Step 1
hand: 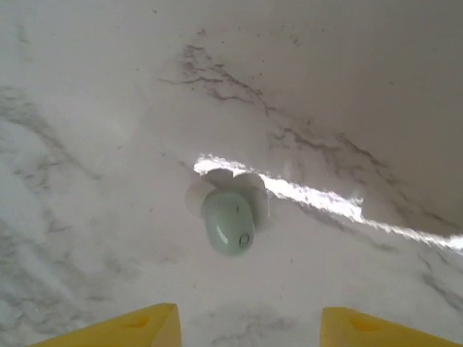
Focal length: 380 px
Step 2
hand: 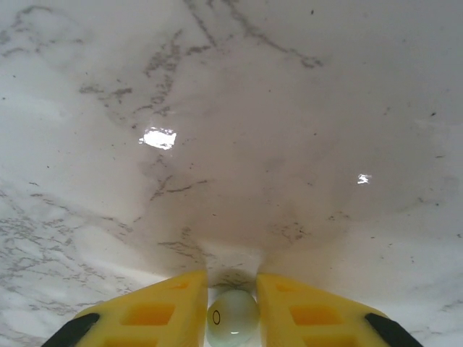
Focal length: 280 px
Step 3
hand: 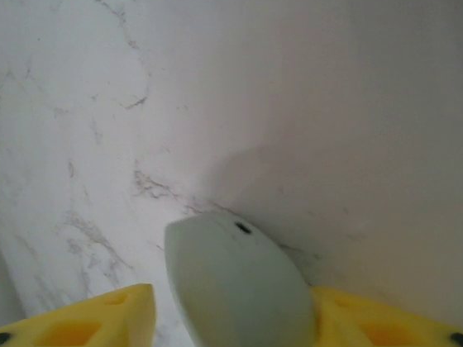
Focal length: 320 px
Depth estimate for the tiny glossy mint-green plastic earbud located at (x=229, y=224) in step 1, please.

about 11.7 cm

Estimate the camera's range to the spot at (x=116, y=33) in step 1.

about 12.3 cm

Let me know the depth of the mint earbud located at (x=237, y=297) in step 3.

about 8.0 cm

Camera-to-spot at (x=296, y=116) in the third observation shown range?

about 8.7 cm

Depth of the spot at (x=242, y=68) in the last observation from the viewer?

about 9.5 cm

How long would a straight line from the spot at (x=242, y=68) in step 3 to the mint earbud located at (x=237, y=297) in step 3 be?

about 6.3 cm

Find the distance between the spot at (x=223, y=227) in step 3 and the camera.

about 9.7 cm

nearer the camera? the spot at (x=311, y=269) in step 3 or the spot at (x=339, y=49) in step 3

the spot at (x=339, y=49) in step 3

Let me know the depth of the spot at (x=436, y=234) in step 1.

about 10.2 cm

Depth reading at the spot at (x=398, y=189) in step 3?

about 7.5 cm

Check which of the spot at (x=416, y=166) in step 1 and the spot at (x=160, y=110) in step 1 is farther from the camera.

the spot at (x=160, y=110) in step 1

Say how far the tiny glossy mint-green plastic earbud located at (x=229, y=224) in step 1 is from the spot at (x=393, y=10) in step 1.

about 7.3 cm

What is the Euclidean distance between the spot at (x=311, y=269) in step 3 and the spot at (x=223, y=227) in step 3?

about 3.0 cm

